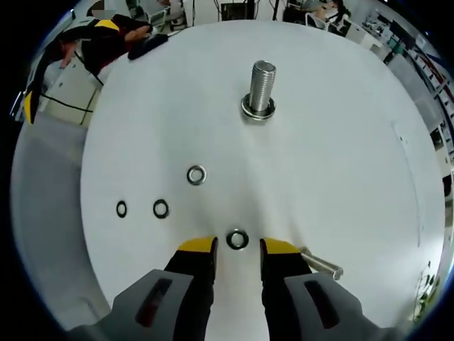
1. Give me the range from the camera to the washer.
0.124 meters
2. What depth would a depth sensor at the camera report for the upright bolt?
0.108 meters
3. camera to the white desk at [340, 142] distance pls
0.149 meters
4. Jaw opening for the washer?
0.020 meters
